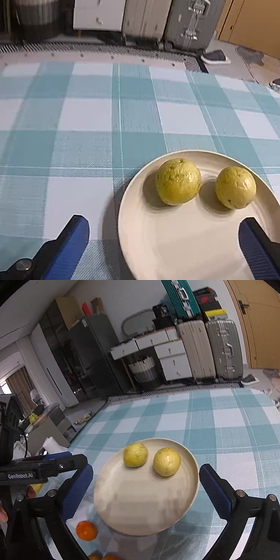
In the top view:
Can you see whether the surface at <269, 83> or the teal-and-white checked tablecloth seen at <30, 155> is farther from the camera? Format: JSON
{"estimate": "surface at <269, 83>"}
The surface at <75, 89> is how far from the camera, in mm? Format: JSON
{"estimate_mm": 416}
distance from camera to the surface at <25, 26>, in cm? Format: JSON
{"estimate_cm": 151.9}
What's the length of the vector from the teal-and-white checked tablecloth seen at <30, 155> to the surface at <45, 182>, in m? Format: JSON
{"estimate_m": 0.054}
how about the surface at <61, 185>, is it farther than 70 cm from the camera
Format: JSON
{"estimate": false}
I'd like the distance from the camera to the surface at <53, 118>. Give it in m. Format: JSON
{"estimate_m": 0.356}
